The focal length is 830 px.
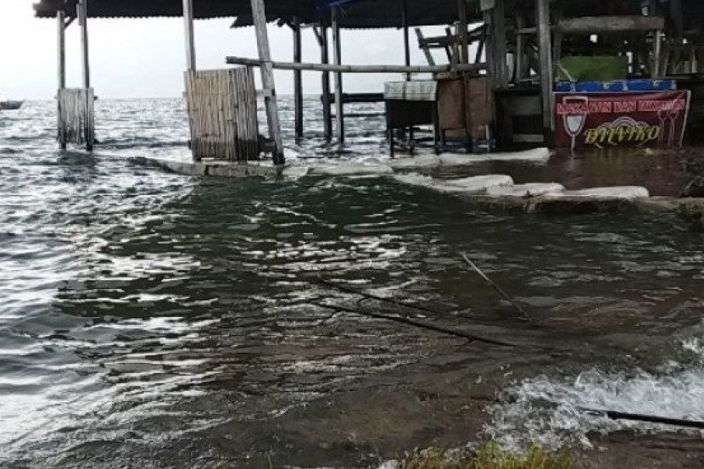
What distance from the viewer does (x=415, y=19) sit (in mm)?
24841

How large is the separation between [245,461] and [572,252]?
15.5ft

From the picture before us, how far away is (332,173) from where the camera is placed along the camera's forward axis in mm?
13758

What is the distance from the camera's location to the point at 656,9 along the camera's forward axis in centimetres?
2106

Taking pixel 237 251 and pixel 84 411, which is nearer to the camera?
pixel 84 411

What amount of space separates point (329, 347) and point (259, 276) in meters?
2.17

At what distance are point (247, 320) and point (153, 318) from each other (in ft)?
2.29

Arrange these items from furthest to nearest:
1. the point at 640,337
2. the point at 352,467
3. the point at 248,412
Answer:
1. the point at 640,337
2. the point at 248,412
3. the point at 352,467

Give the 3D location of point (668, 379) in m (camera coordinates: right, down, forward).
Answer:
(1.63, 0.74, 4.30)

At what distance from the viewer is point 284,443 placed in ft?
12.3

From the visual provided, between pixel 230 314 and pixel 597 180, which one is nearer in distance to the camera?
pixel 230 314

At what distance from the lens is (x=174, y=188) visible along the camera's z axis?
43.9ft

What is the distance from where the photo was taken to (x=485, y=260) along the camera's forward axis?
7344mm

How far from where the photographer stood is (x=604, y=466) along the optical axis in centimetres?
333

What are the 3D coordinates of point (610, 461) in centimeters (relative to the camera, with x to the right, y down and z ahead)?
(104, 91, 338)

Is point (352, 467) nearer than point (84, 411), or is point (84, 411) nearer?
point (352, 467)

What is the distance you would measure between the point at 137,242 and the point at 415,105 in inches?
362

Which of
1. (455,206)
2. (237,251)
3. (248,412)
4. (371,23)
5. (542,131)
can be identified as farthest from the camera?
(371,23)

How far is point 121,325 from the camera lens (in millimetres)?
5830

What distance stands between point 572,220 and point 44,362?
5.98 m

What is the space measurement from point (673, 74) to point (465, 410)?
50.6 feet

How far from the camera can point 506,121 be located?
1694 centimetres

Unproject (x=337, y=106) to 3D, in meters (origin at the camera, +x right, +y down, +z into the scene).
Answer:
(-0.39, -3.35, 21.73)
